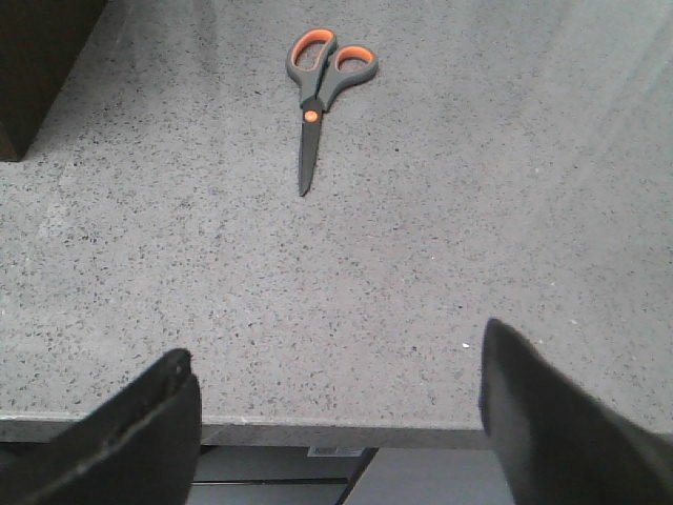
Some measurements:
Q: how far are the fingertips from the scissors at (321, 81) (centimetres)? No need to be exact.
37 cm.

